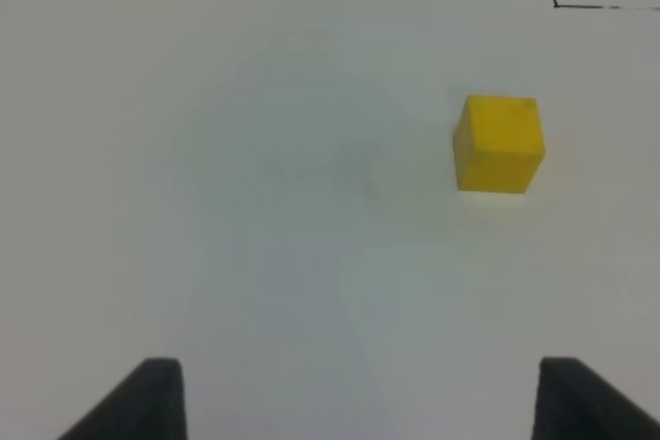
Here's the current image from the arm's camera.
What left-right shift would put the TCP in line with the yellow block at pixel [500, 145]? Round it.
right by 0.08 metres
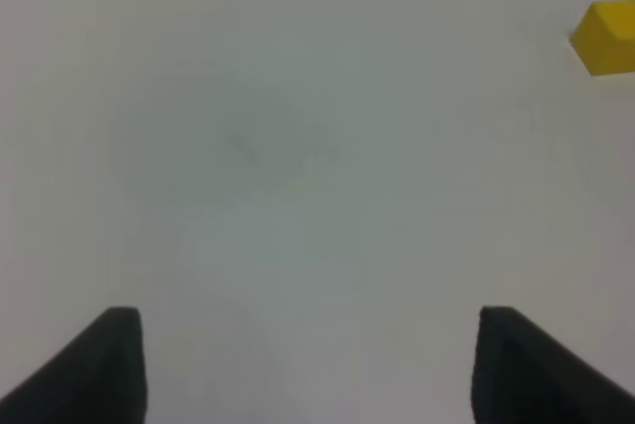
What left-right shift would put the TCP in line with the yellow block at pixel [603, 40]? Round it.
right by 0.22 metres
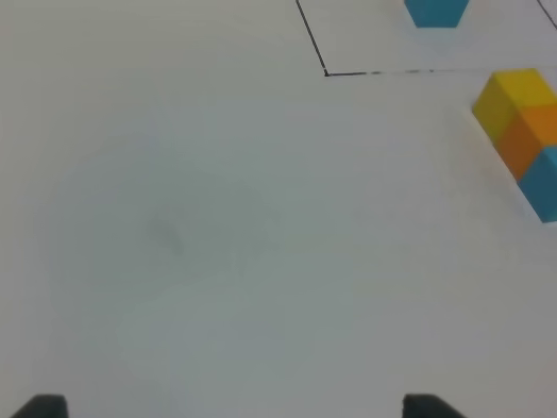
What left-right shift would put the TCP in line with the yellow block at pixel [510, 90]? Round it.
right by 0.21 metres
